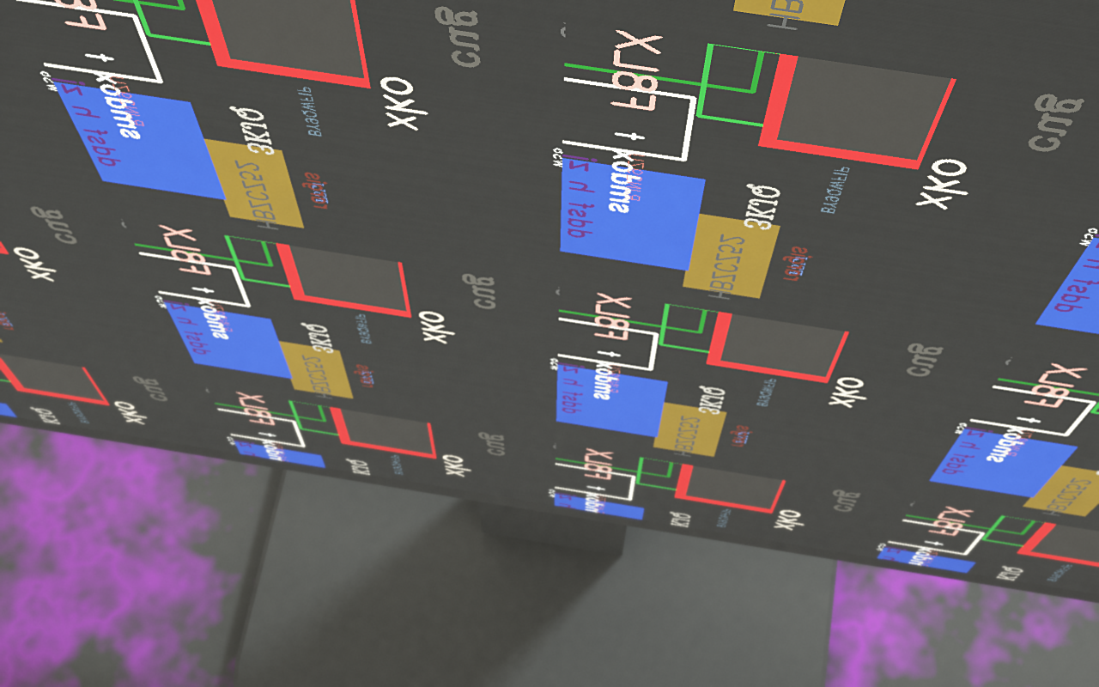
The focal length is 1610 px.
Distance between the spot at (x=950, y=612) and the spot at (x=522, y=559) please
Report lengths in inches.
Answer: 6.6 inches
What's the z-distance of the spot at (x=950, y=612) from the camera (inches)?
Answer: 24.5 inches
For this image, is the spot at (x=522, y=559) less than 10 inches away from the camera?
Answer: No
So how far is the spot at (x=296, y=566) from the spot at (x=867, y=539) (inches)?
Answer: 8.8 inches
